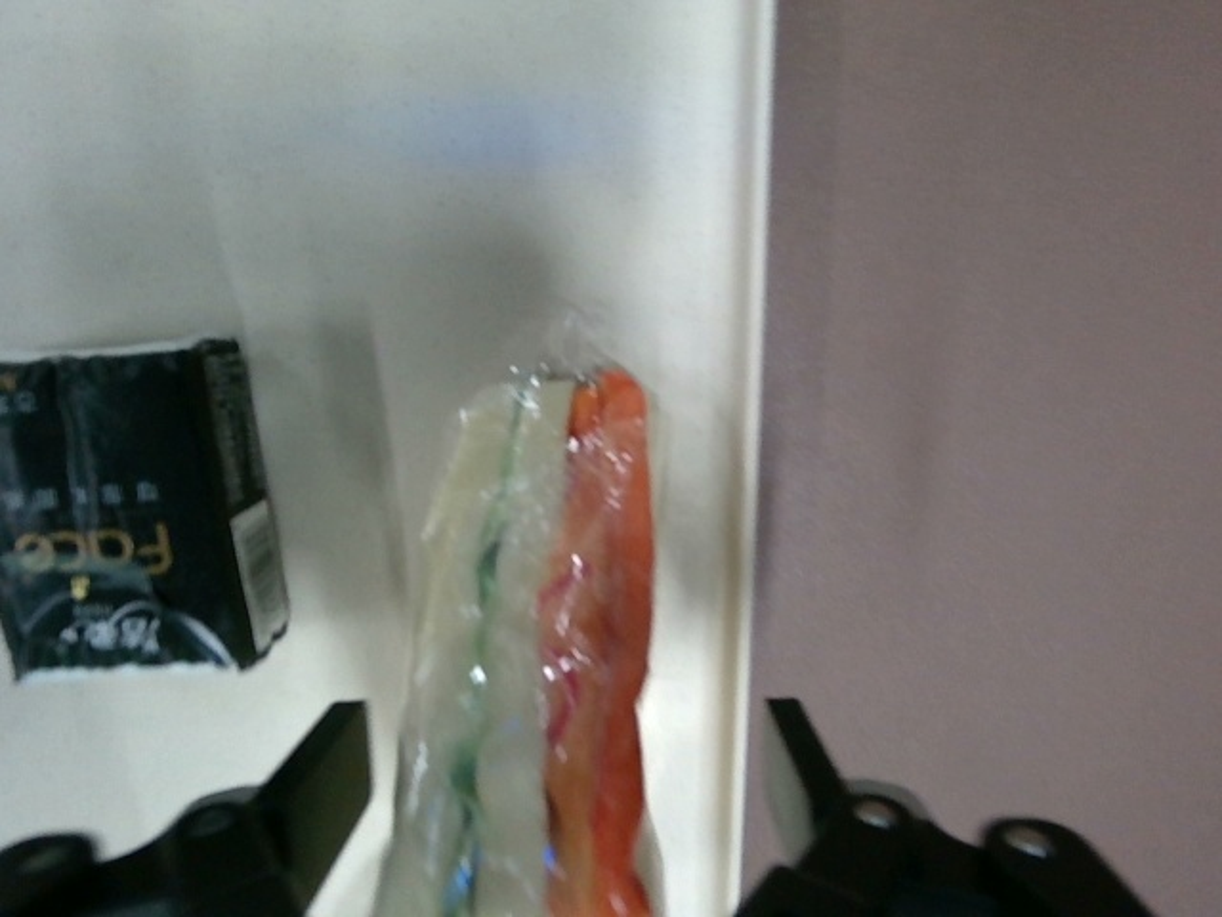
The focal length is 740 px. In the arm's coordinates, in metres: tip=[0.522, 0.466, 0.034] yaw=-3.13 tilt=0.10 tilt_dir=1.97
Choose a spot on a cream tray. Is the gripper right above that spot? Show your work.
Cream tray: pixel (478, 228)
Going straight down, the gripper lands at: (573, 712)
Gap right in the image ~ -0.020 m
Gap up in the image ~ 0.101 m
Image right, in the arm's axes = (cos(yaw), sin(yaw)) = (cos(-3.13), sin(-3.13)) = (-1.000, -0.012)
Image up, in the arm's axes = (-sin(yaw), cos(yaw)) = (0.012, -1.000)
Move = gap right * image right + gap up * image up = -0.020 * (-1.000, -0.012) + 0.101 * (0.012, -1.000) = (0.021, -0.101) m
Target = tip + move = (0.522, 0.466) + (0.021, -0.101) = (0.543, 0.365) m
Length of the move = sqrt(0.021**2 + (-0.101)**2) = 0.103 m
Lined up (within 0.02 m)? 0.103 >= 0.02, so no
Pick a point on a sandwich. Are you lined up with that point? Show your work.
Sandwich: pixel (547, 631)
Going straight down, the gripper lands at: (573, 712)
Gap right in the image ~ -0.004 m
Gap up in the image ~ 0.024 m
Image right, in the arm's axes = (cos(yaw), sin(yaw)) = (cos(-3.13), sin(-3.13)) = (-1.000, -0.012)
Image up, in the arm's axes = (-sin(yaw), cos(yaw)) = (0.012, -1.000)
Move = gap right * image right + gap up * image up = -0.004 * (-1.000, -0.012) + 0.024 * (0.012, -1.000) = (0.004, -0.024) m
Target = tip + move = (0.522, 0.466) + (0.004, -0.024) = (0.526, 0.442) m
Length of the move = sqrt(0.004**2 + (-0.024)**2) = 0.024 m
Lined up (within 0.02 m)? 0.024 >= 0.02, so no
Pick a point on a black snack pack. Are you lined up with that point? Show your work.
Black snack pack: pixel (126, 507)
Going straight down, the gripper lands at: (573, 712)
Gap right in the image ~ -0.092 m
Gap up in the image ~ 0.044 m
Image right, in the arm's axes = (cos(yaw), sin(yaw)) = (cos(-3.13), sin(-3.13)) = (-1.000, -0.012)
Image up, in the arm's axes = (-sin(yaw), cos(yaw)) = (0.012, -1.000)
Move = gap right * image right + gap up * image up = -0.092 * (-1.000, -0.012) + 0.044 * (0.012, -1.000) = (0.093, -0.043) m
Target = tip + move = (0.522, 0.466) + (0.093, -0.043) = (0.615, 0.423) m
Length of the move = sqrt(0.093**2 + (-0.043)**2) = 0.102 m
Lined up (within 0.02 m)? 0.102 >= 0.02, so no
